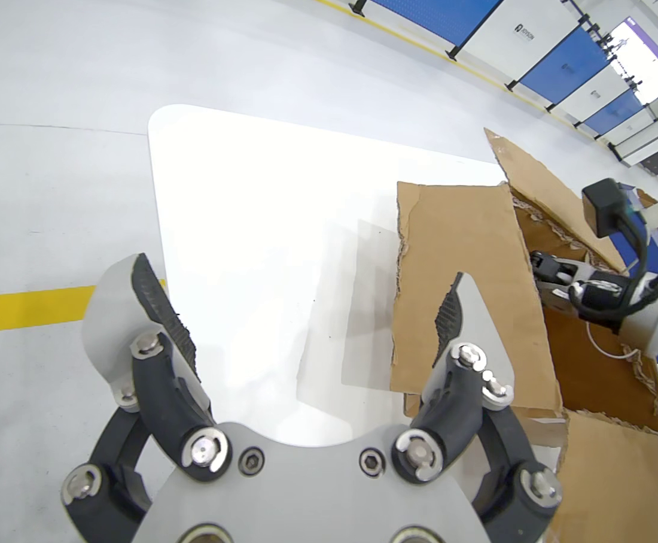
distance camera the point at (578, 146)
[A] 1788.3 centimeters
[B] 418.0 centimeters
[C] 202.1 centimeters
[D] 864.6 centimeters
[B] 418.0 centimeters
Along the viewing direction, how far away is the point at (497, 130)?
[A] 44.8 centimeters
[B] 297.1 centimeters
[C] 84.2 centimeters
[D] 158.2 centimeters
[B] 297.1 centimeters
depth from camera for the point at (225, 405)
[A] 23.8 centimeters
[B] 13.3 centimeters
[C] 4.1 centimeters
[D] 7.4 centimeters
[A] 23.8 centimeters
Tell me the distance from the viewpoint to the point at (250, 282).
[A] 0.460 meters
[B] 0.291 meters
[B] 0.291 meters
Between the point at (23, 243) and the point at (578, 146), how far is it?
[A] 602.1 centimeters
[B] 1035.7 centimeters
[A] 602.1 centimeters
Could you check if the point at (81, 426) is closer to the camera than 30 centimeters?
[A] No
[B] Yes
[A] No
